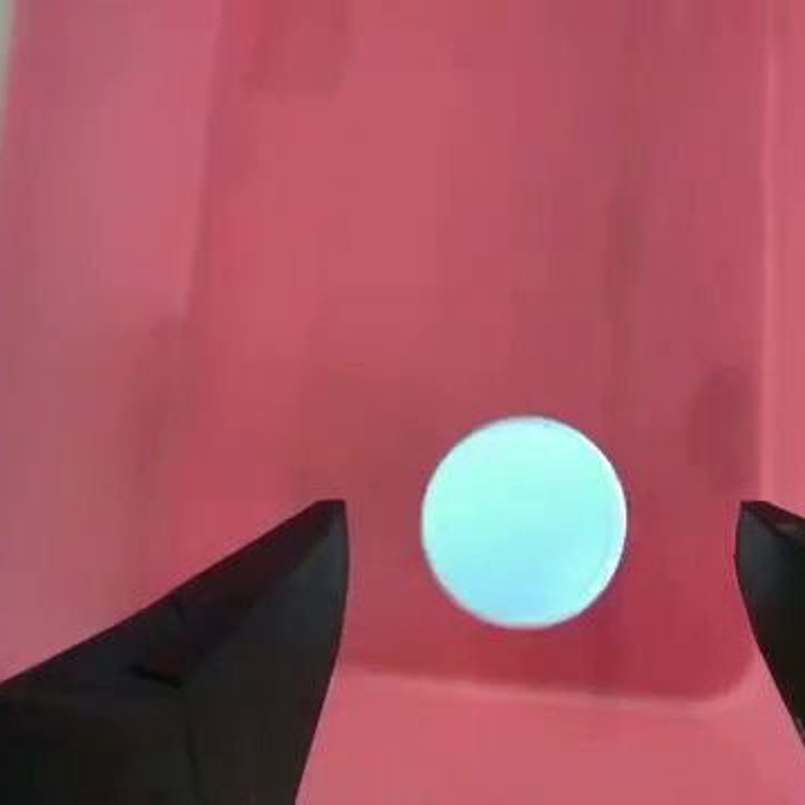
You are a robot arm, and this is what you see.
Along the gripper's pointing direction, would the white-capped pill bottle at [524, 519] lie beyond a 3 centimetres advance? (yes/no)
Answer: no
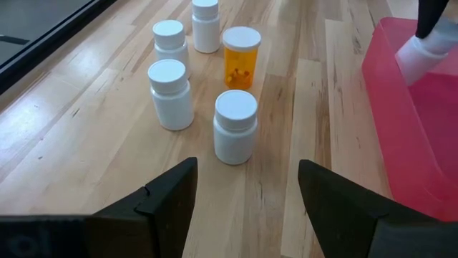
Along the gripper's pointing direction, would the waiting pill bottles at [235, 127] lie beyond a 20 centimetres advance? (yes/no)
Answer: no
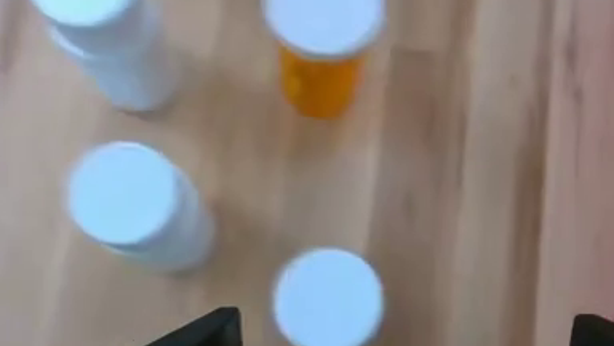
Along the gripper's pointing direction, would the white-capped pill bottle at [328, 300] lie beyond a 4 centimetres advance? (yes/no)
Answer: yes
